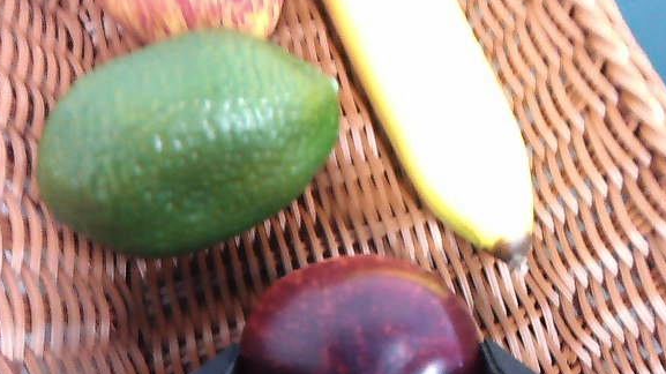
How wide does the green fruit at 187,140 measure? Round it. 6 cm
What is the true 3D distance from the wicker basket at 633,241 to the green fruit at 187,140? Round it. 13 cm
Work out how long the green fruit at 187,140 is. Round it. 9 cm
Depth reading at the green fruit at 187,140? Round it. 13 cm
